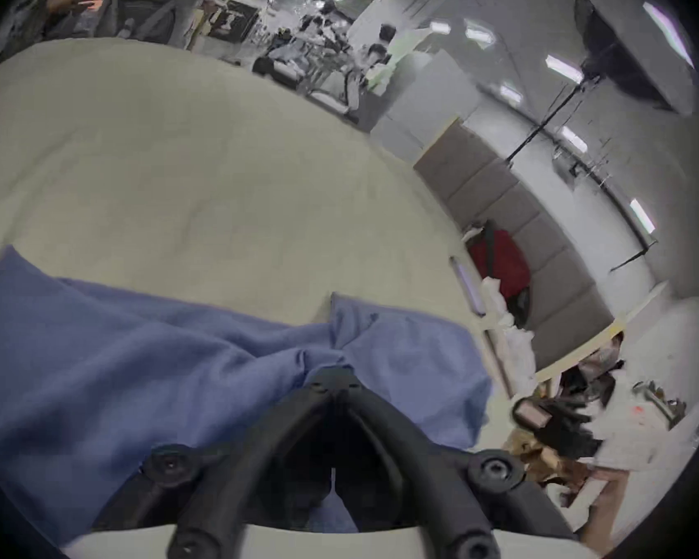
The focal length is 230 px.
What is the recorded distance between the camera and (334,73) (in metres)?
2.450

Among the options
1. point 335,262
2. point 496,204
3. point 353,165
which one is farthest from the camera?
point 496,204

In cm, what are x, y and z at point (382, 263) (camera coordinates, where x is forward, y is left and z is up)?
(31.0, -4.3, 2.1)

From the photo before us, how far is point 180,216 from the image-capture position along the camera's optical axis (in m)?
0.146

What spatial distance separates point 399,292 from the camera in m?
0.297

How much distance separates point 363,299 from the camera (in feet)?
0.780

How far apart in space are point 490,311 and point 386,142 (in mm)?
2927

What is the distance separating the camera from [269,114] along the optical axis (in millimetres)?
379

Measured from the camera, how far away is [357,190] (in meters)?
0.407

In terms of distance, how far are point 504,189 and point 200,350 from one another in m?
1.029

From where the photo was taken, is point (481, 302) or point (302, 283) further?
point (481, 302)

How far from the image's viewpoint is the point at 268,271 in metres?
0.179

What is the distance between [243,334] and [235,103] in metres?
0.438

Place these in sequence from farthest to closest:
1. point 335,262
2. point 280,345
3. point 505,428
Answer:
1. point 505,428
2. point 335,262
3. point 280,345

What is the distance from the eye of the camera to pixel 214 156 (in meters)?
0.209

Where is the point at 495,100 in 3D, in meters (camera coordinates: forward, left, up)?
(4.986, -4.697, 5.494)

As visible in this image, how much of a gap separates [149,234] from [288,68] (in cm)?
364.1

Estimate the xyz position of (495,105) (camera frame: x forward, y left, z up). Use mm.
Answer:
(5026, -4613, 5282)

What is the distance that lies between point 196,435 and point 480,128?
813.2cm

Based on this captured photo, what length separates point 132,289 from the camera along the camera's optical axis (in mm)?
99

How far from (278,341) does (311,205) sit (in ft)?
0.622

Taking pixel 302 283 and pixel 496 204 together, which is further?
pixel 496 204

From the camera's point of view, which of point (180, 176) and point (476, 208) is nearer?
point (180, 176)
